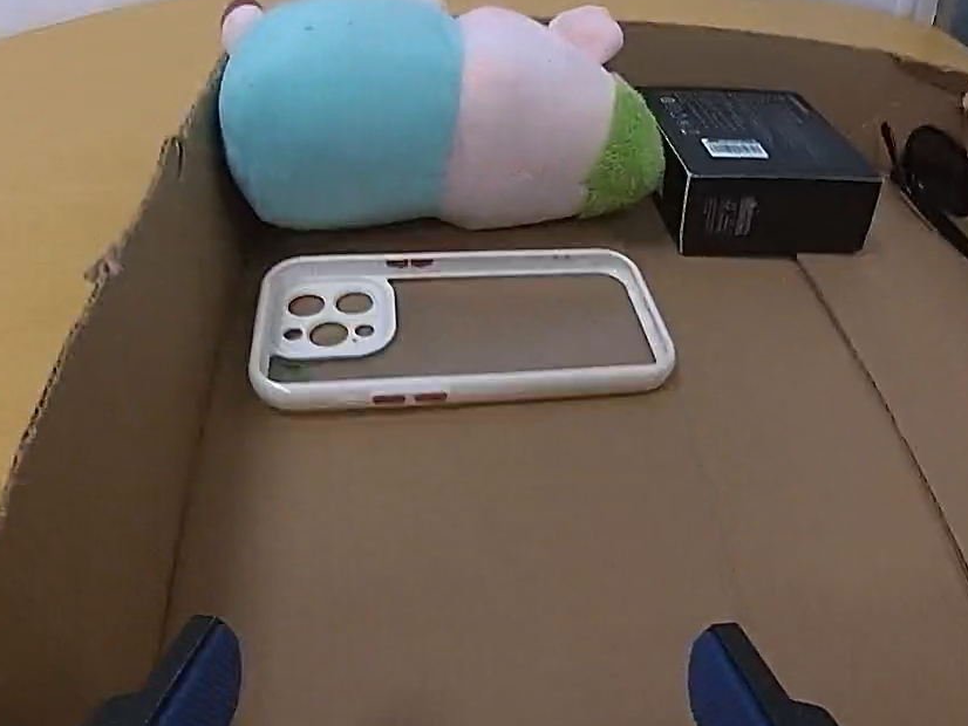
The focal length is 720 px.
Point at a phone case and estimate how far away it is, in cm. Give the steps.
Location: (461, 326)
Edges: (253, 336), (666, 325)
Size in pixels = √((666 - 253)² + (336 - 325)²) = 413 px
True size ≈ 15.0 cm
Distance = focal length × true size / size in pixels = 720 × 15.0 / 413 = 26.2 cm
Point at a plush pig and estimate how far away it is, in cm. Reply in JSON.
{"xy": [414, 107], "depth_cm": 23.9}
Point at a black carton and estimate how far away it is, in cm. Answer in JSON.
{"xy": [765, 183], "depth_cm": 27.4}
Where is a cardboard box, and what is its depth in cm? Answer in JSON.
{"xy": [86, 347], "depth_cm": 15.1}
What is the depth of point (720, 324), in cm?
27.0
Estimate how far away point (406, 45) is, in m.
0.233
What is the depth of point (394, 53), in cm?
23.1
